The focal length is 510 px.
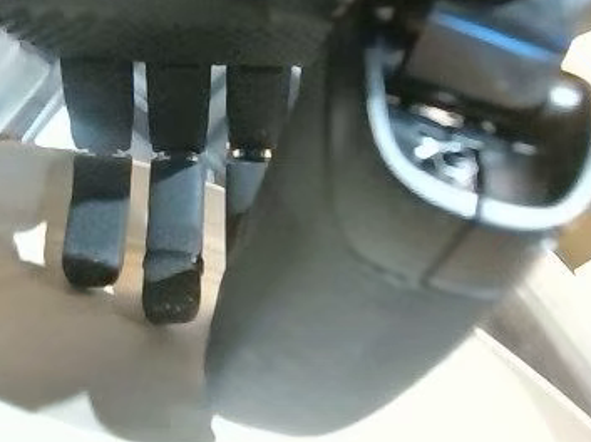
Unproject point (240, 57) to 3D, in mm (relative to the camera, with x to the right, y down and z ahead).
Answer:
(-9, -25, 78)

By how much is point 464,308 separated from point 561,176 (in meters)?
0.017

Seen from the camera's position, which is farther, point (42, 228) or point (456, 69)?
point (42, 228)

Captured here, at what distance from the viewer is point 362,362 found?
7.0 centimetres

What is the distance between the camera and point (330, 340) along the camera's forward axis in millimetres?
68

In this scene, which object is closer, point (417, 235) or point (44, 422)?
point (417, 235)

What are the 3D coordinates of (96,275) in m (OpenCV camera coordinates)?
(-0.047, 0.013, 0.117)

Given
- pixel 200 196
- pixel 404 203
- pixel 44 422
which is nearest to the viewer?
pixel 404 203

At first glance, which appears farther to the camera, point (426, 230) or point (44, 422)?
point (44, 422)

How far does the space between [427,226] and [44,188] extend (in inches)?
4.21

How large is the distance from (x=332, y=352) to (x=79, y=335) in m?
0.067

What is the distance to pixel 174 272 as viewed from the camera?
12.1cm

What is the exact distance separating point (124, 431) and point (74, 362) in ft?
0.058

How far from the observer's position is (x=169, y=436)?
0.352ft

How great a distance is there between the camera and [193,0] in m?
0.058

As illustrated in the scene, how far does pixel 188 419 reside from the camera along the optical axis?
112mm

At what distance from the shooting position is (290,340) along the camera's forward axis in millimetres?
71

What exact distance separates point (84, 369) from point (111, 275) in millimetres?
22

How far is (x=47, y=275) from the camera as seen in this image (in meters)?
0.114

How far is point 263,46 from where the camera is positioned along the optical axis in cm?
7.2

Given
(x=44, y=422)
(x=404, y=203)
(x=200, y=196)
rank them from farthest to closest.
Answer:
(x=200, y=196), (x=44, y=422), (x=404, y=203)

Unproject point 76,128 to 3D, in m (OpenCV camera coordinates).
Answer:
(-0.052, -0.022, 0.116)
